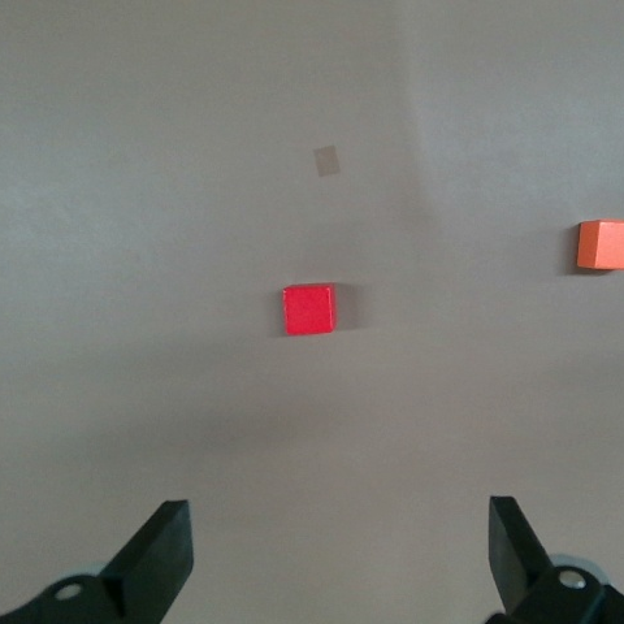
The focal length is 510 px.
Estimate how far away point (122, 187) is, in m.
0.54
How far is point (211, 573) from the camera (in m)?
0.61
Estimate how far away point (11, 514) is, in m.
0.60
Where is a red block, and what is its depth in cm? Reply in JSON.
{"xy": [308, 302], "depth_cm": 51.6}
